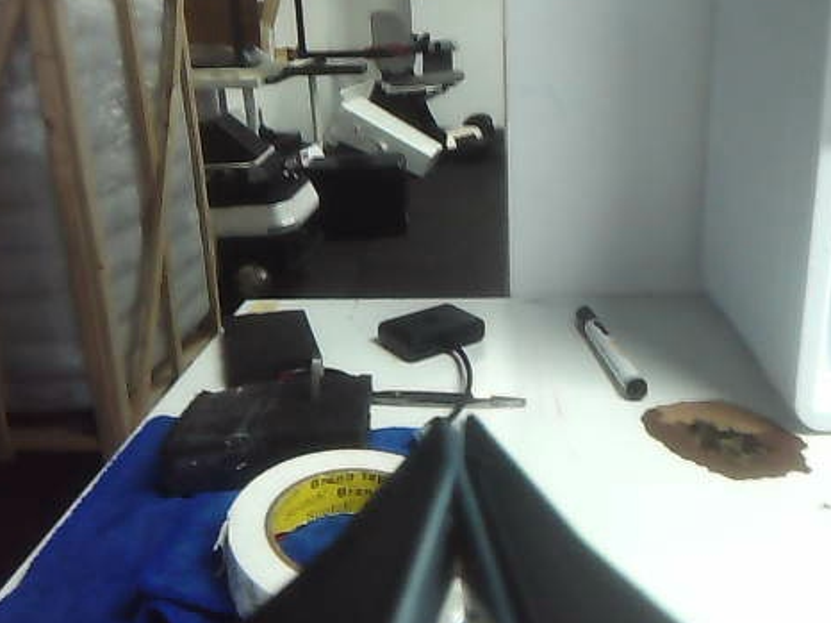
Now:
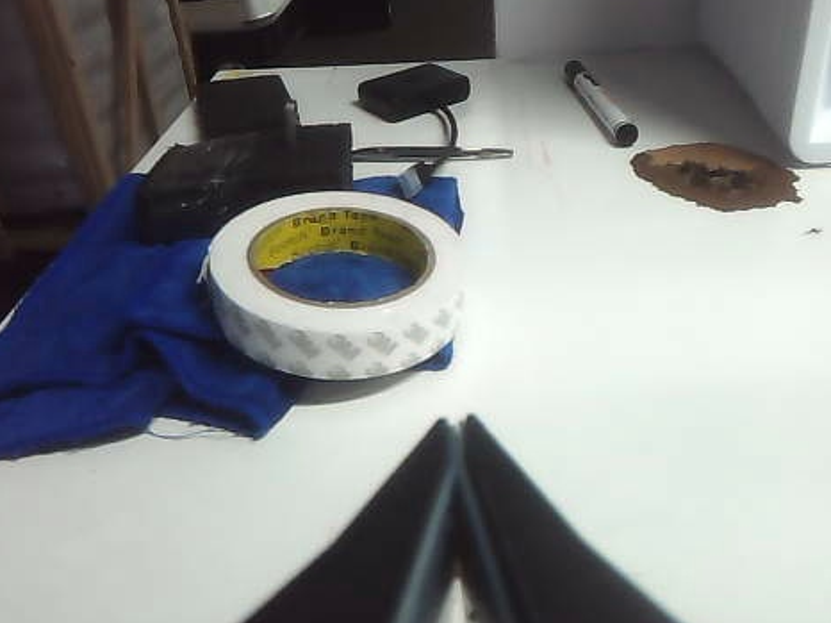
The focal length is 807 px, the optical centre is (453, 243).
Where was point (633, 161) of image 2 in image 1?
[644, 417]
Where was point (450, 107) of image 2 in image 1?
[465, 350]
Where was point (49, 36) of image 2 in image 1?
[82, 241]
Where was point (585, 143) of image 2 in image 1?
[597, 395]
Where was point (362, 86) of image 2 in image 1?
[382, 325]
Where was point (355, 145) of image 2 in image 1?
[374, 391]
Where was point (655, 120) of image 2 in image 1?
[664, 373]
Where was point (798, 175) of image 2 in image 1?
[805, 442]
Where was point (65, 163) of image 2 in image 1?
[79, 361]
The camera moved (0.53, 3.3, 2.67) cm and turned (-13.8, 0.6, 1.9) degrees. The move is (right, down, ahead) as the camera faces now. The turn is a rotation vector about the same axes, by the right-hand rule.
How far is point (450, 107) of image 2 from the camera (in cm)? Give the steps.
Match in image 1: (465, 350)
Lens distortion: small
Without the rotation = (465, 350) rotated by (13.8, -0.6, -1.9) degrees = (457, 154)
Parallax in y = 154 - 107 = 47 px
Pixels from centre = 154 - 243 = -89 px
Depth = (focal length · move down - pixels from centre · move ahead) / parallax = (807 · 3.3 - (-89) · 2.67) / 47 = (2663.1 - (-237.63)) / 47 = 2900.73 / 47 = 61.7 cm
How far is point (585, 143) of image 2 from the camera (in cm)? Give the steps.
Match in image 1: (597, 395)
Lens distortion: small
Without the rotation = (597, 395) rotated by (13.8, -0.6, -1.9) degrees = (588, 194)
Parallax in y = 194 - 143 = 51 px
Pixels from centre = 194 - 243 = -49 px
Depth = (focal length · move down - pixels from centre · move ahead) / parallax = (807 · 3.3 - (-49) · 2.67) / 51 = (2663.1 - (-130.83)) / 51 = 2793.93 / 51 = 54.8 cm
